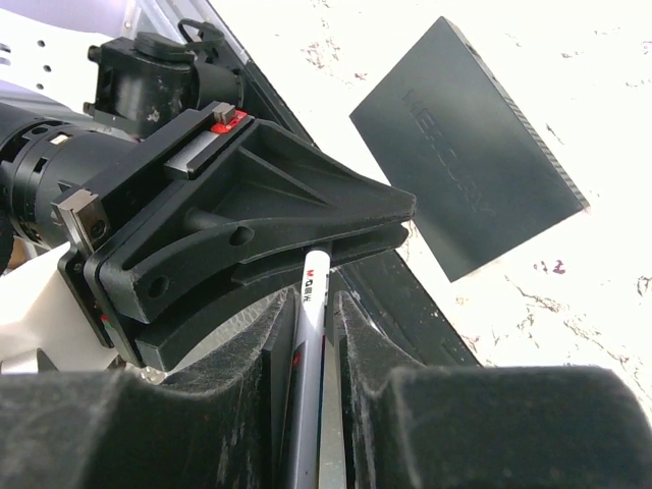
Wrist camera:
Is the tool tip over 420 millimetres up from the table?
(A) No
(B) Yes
(A)

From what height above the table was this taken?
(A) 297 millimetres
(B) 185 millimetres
(A)

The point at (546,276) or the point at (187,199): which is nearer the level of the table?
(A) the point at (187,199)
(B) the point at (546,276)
(B)

